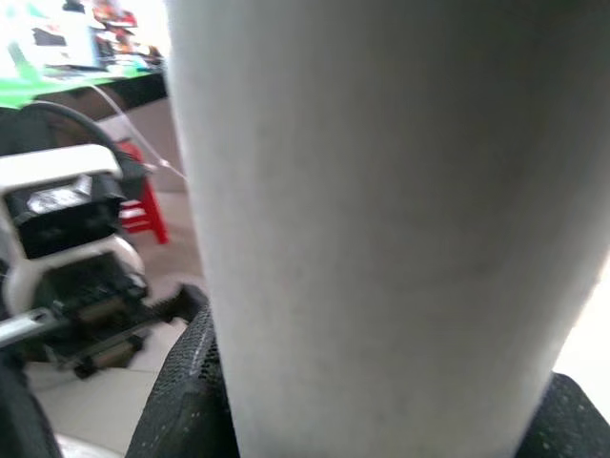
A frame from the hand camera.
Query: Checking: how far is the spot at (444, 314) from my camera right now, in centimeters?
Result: 4.9cm
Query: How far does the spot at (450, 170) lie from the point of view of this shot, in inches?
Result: 1.6in
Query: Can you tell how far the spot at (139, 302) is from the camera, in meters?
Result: 0.192m
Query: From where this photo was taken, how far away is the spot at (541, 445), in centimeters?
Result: 6.1cm
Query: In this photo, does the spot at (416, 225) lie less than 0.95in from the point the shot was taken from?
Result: no
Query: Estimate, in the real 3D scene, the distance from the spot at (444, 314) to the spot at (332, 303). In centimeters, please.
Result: 1.4cm
